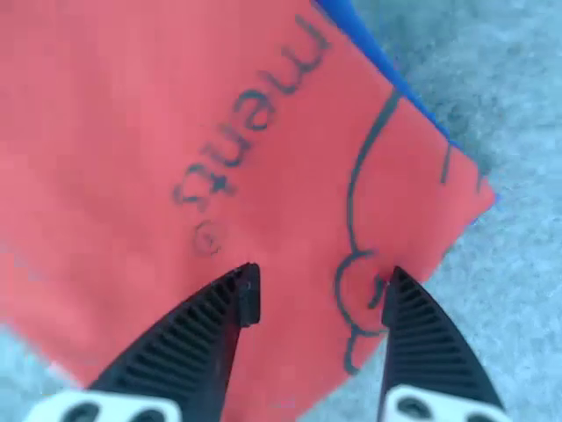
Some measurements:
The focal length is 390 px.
### Depth to the spot at pixel (362, 120), please.
1: 10.9 inches
2: 23.3 inches
3: 2.3 inches
4: 5.0 inches
4: 5.0 inches

### From the camera's point of view, is the spot at pixel (412, 410) or the spot at pixel (435, 282) farther away?
1: the spot at pixel (412, 410)
2: the spot at pixel (435, 282)
2: the spot at pixel (435, 282)

### Tell me by how much the spot at pixel (532, 301) is farther from the camera than the spot at pixel (494, 48). Use inches.
1.0 inches

### The spot at pixel (414, 133) — depth?
1: 3.0 inches
2: 5.1 inches
3: 14.5 inches
4: 8.6 inches
2: 5.1 inches

### From the camera, how far is the spot at pixel (504, 71)?
1: 6.5 inches
2: 12.3 inches
1: 6.5 inches

